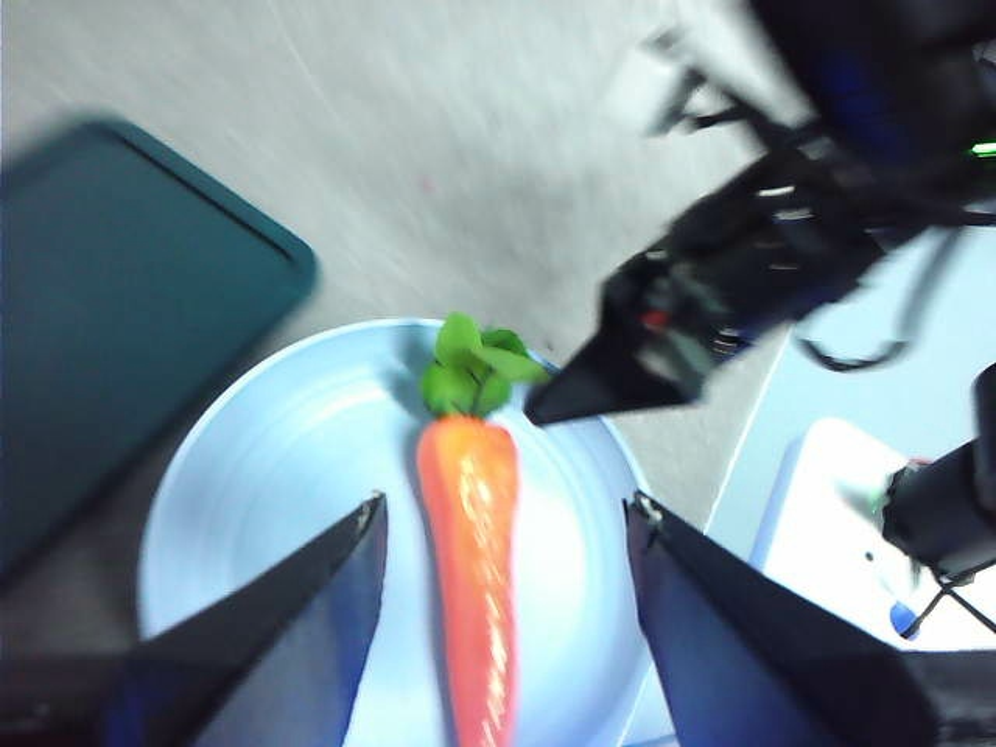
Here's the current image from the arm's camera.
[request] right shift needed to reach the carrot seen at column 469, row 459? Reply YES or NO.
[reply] NO
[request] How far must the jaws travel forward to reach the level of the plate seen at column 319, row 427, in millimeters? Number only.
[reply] 195
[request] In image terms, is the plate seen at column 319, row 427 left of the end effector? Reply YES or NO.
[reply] YES
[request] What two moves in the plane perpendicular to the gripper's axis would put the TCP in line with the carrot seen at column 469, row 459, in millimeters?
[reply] left 17, down 69
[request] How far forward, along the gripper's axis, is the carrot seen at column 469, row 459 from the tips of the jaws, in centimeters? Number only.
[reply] 15.5
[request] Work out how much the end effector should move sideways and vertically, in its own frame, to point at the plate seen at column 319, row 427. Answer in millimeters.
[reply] left 92, down 71
